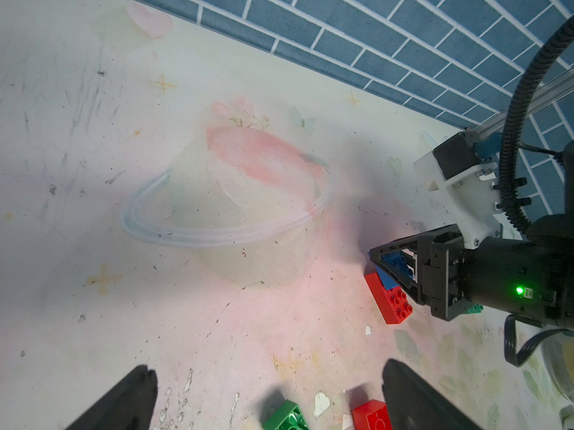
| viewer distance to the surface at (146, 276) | 20 centimetres |
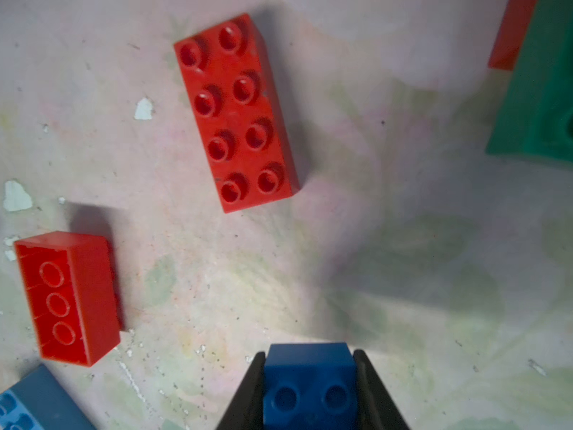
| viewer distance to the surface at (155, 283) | 15 centimetres |
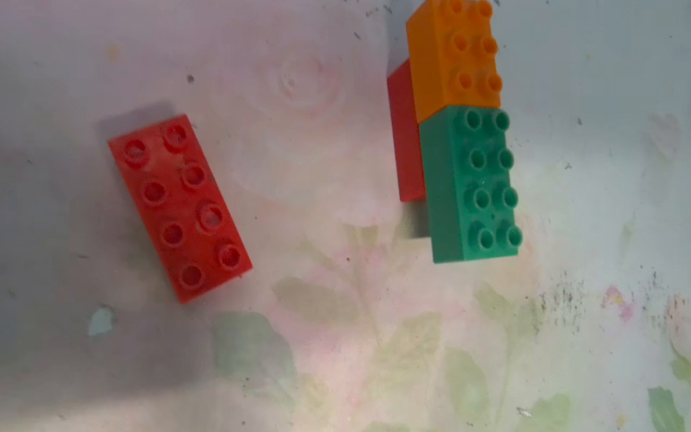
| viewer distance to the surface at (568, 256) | 25 centimetres |
